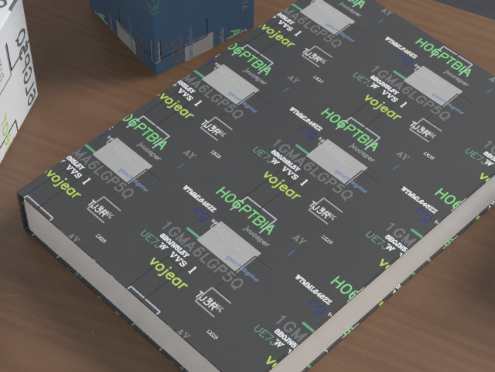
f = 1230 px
Give the depth of the spot at (x=139, y=77) relative to the camera. Use a full sentence.
From where the picture was taken, the spot at (x=139, y=77) is about 27.7 inches away.
How far does the spot at (x=226, y=8) sit from the spot at (x=264, y=52)? Use a full sentence.
The direct distance between the spot at (x=264, y=52) and the spot at (x=226, y=8) works out to 1.8 inches.
Camera distance of the spot at (x=420, y=334)? Use a full sentence.
As far as I can tell, the spot at (x=420, y=334) is 23.4 inches from the camera.
How far from the camera would you say the spot at (x=264, y=52) is? Use a full sentence.
As far as I can tell, the spot at (x=264, y=52) is 26.5 inches from the camera.
Depth of the spot at (x=226, y=8) from the viewer? Use a full sentence.
The camera is separated from the spot at (x=226, y=8) by 27.7 inches.
Please compute the straight-line distance between the spot at (x=139, y=77) and the spot at (x=17, y=337). Use a full sentence.
The spot at (x=139, y=77) and the spot at (x=17, y=337) sit about 7.2 inches from each other.
